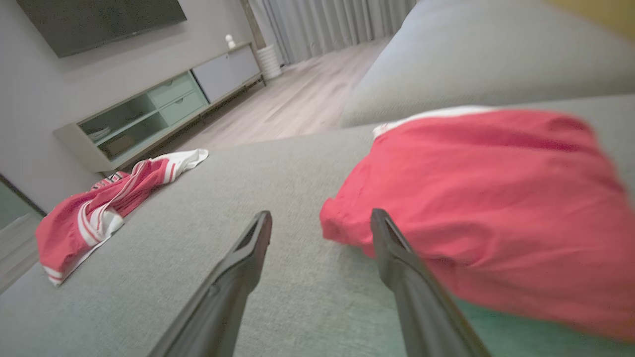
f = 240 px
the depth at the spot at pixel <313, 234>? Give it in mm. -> Approx. 208 mm.
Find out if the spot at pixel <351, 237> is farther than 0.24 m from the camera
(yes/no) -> No.
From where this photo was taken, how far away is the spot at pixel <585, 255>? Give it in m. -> Approx. 0.097 m.
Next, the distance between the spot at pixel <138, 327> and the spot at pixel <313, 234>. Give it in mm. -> Approx. 168 mm.
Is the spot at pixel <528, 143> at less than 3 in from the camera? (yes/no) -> No.
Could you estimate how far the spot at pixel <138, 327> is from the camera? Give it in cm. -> Approx. 20.1 cm.
